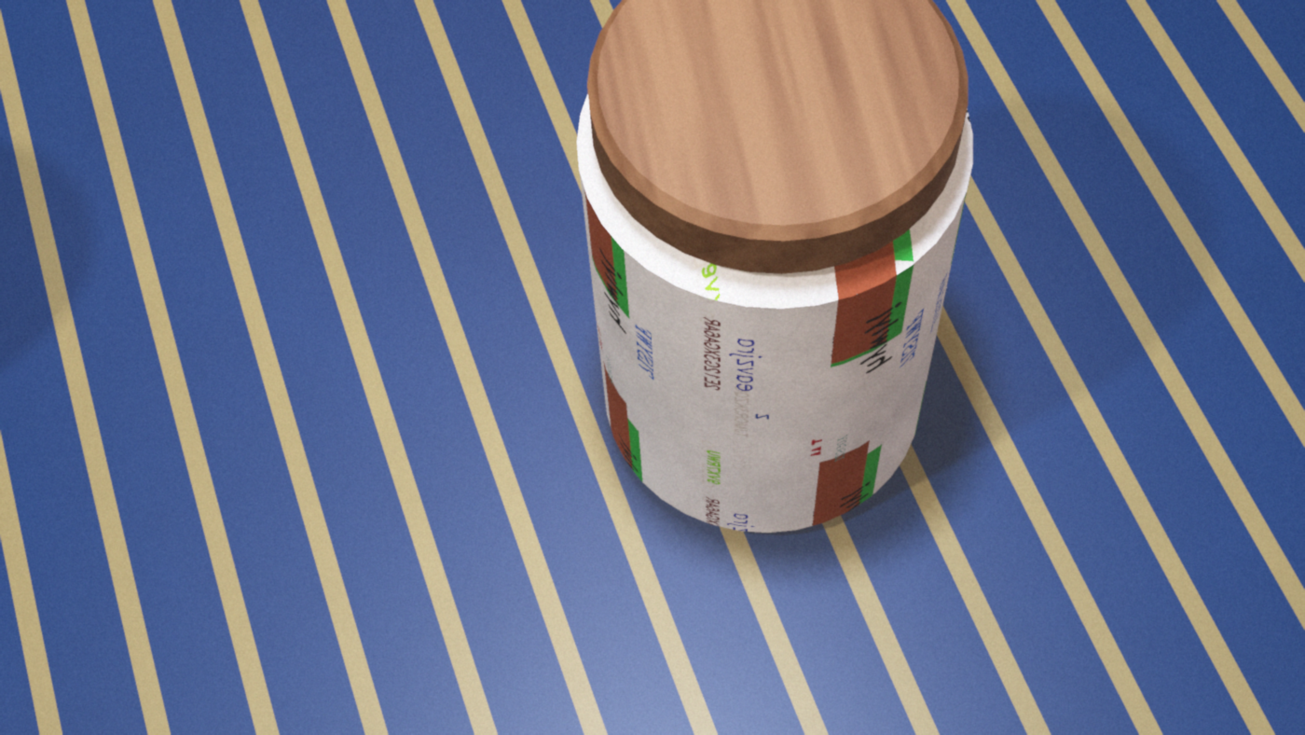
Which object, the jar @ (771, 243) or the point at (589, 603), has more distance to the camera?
The point at (589, 603) is deeper.
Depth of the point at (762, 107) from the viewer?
Roughly 333 mm.
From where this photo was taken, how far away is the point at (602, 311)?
383 mm, roughly.
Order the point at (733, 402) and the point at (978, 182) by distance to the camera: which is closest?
Pretty sure it's the point at (733, 402).
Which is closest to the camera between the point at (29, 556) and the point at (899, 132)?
It's the point at (899, 132).
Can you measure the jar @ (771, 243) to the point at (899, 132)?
approx 32 mm
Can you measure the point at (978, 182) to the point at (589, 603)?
Close to 154 mm.
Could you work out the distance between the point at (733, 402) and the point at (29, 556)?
Close to 181 mm.
